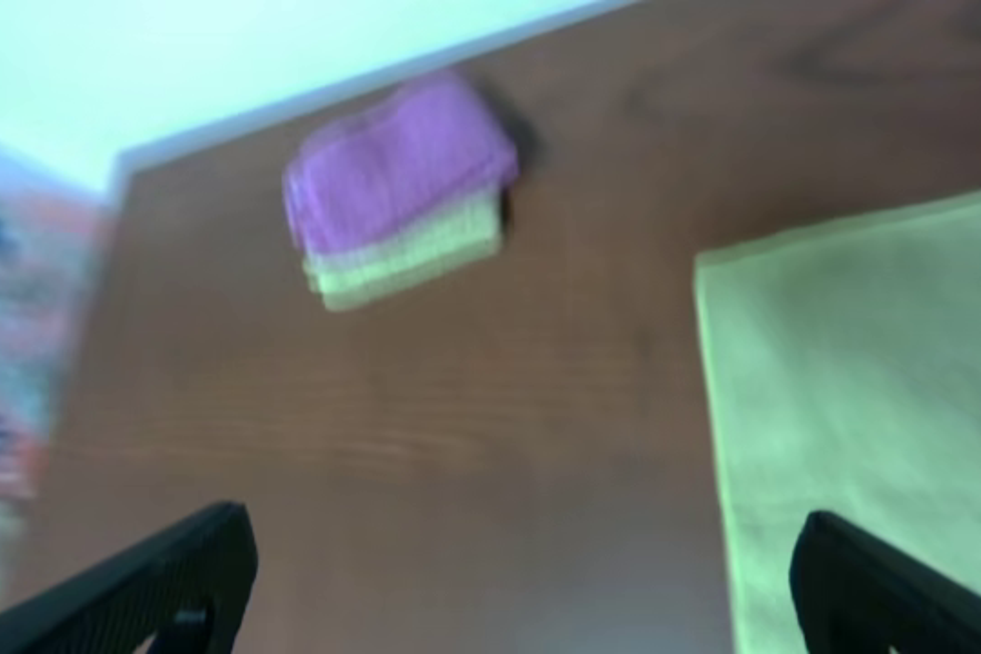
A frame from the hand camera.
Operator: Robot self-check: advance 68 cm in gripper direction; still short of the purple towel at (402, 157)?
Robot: No
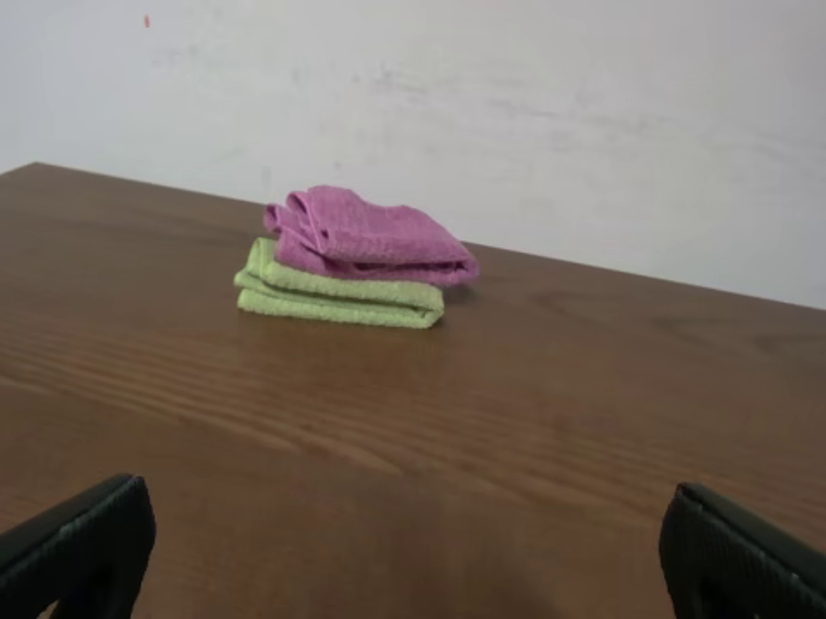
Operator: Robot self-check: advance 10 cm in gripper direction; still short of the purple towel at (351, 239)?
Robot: Yes
